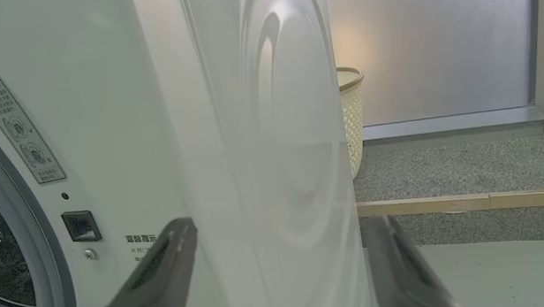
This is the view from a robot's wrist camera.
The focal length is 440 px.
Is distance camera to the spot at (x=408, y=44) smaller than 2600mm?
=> yes
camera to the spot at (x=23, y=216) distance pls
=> about 312mm
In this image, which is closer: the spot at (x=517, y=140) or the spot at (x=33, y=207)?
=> the spot at (x=33, y=207)
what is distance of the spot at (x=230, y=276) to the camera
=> about 281mm
